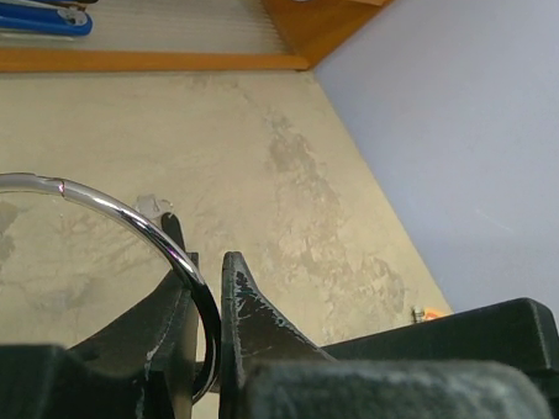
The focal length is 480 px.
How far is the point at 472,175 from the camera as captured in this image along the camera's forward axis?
659 millimetres

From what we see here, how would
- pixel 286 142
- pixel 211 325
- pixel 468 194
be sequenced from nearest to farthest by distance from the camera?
pixel 211 325, pixel 286 142, pixel 468 194

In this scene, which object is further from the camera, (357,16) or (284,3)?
(284,3)

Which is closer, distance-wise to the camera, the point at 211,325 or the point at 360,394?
the point at 360,394

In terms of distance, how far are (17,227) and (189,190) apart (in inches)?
6.67

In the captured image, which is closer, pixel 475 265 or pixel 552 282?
pixel 552 282

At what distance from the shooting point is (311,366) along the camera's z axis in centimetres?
3.5

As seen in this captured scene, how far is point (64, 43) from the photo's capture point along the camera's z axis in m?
0.43

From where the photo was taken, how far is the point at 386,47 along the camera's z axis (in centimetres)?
67.5

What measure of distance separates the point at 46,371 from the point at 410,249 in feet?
2.29

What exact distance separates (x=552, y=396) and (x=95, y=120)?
40.6 centimetres

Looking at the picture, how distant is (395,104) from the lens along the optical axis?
693mm

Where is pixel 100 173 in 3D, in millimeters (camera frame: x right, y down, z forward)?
(-160, -33, 417)

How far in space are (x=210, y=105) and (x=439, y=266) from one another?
0.41 meters

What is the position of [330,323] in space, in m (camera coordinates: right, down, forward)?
(0.054, 0.123, 0.535)

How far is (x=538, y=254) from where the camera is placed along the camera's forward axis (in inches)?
25.23

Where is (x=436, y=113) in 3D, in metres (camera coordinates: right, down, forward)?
(0.212, -0.130, 0.663)

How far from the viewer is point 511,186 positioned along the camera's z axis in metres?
0.64

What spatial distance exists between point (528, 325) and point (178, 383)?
11.7cm

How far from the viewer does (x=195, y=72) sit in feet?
1.81

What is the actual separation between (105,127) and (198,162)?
103mm

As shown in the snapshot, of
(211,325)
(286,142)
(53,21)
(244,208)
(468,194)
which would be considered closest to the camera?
(211,325)

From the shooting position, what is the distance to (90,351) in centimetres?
7.4
